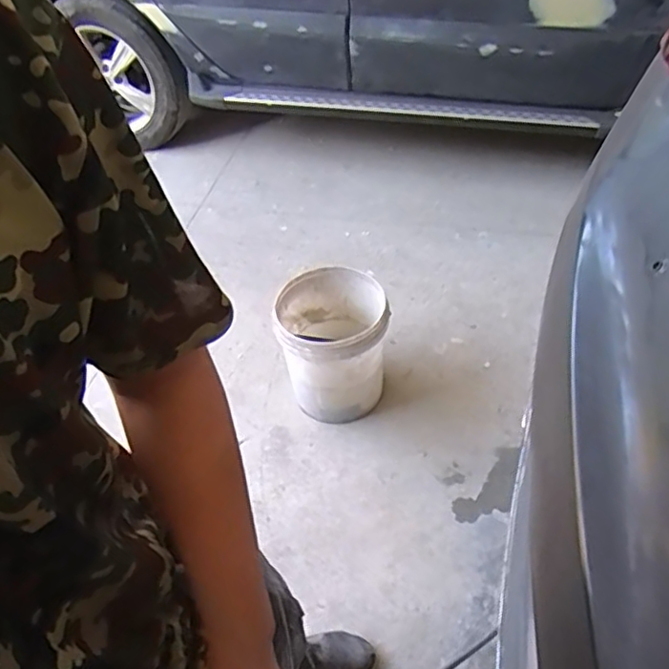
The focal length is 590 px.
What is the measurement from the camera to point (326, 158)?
2.42 m

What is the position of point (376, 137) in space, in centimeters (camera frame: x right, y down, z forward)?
(17.2, -80.1, 242.8)

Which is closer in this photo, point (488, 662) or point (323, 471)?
point (488, 662)

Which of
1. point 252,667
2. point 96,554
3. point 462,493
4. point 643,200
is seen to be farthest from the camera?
point 462,493

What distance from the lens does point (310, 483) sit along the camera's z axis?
1.50m

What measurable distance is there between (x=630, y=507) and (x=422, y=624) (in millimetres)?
993

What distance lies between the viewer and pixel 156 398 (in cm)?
43.1

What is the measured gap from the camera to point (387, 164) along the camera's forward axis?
2379 mm

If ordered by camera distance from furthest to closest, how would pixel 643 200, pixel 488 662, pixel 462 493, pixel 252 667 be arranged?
pixel 462 493 → pixel 488 662 → pixel 643 200 → pixel 252 667

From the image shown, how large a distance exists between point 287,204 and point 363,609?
4.910ft

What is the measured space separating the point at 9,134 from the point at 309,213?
80.22 inches

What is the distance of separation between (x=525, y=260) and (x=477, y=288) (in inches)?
7.50

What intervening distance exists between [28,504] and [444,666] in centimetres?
116.0

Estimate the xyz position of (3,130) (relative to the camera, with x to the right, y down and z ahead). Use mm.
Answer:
(-132, -82, 238)

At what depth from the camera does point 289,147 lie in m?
2.50

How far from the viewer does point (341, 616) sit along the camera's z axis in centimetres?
127.8

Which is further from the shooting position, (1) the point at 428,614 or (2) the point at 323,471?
(2) the point at 323,471

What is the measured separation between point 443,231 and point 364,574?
1.28 metres

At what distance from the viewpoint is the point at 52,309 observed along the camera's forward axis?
0.923 feet

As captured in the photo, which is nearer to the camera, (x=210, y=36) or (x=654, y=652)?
(x=654, y=652)

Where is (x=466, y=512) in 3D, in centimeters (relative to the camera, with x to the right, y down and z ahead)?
(31.6, 42.6, 142.1)

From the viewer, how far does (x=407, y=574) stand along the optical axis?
4.393 ft

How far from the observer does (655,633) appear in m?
0.34
